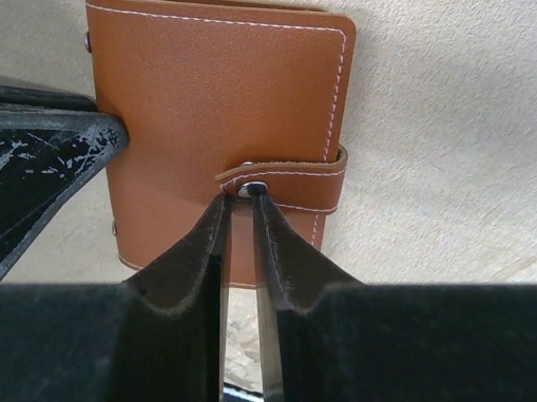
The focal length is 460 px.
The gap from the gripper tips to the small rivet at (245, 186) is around 0.7 cm.
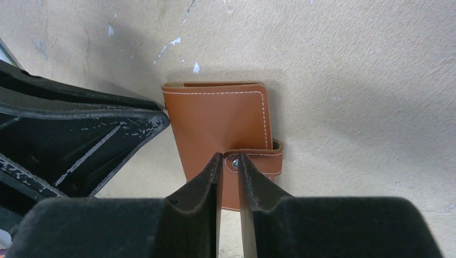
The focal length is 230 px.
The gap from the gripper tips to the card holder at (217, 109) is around 3.2 cm.
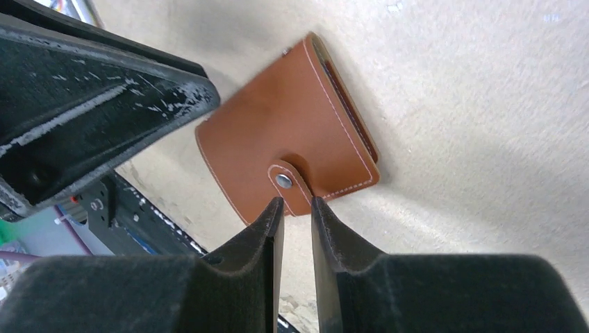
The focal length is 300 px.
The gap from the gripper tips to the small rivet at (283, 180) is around 2.0 cm.
